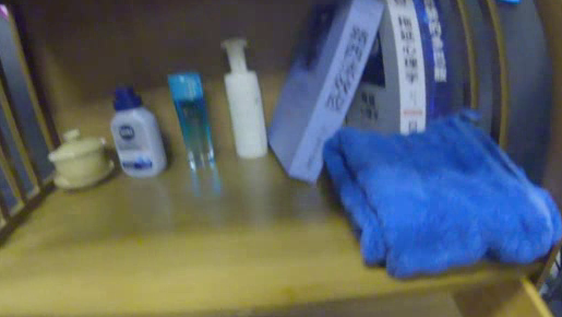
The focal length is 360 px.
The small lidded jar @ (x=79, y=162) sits 40.8 cm from the camera.
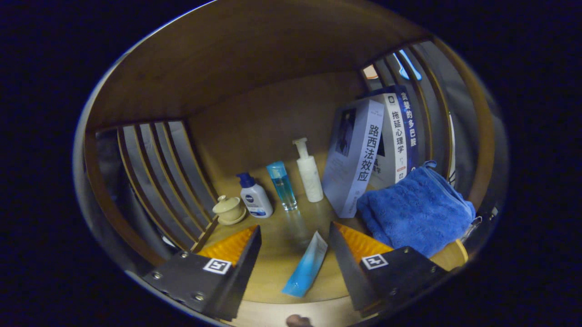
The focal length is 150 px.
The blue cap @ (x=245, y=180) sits 32.2 cm from the camera.
